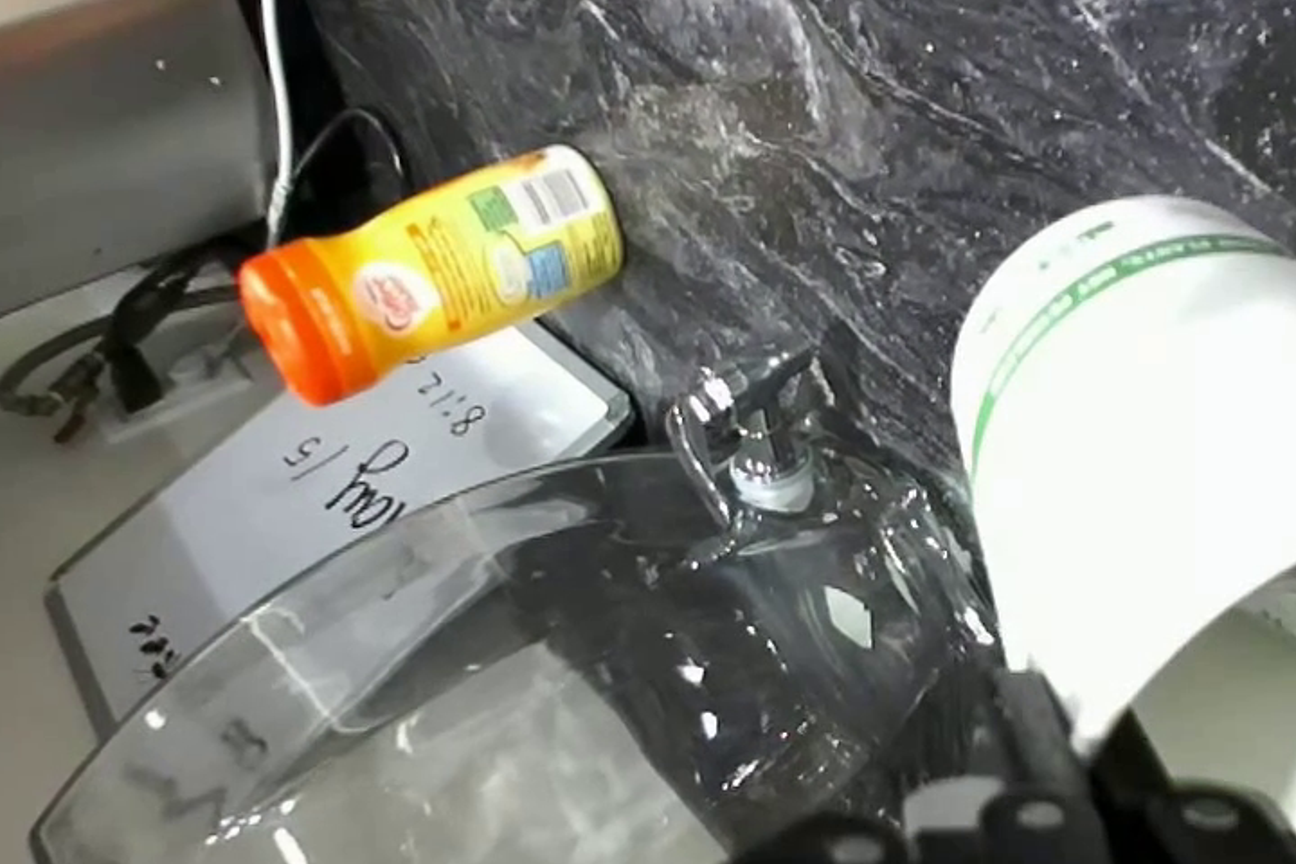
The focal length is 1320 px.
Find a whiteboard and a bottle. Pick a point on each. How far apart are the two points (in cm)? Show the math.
Whiteboard: pixel (499, 407), depth ≈ 79.4 cm
Bottle: pixel (483, 251), depth ≈ 62.2 cm
Gap across the image ≈ 5.7 cm
Depth gap = 79.4 − 62.2 = 17.2 cm
Total distance = √(gap across the image² + depth gap²) = √(5.7² + 17.2²) = 18.1 cm
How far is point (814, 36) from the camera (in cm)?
43.5
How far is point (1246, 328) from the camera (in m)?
0.158
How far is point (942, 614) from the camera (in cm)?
53.0
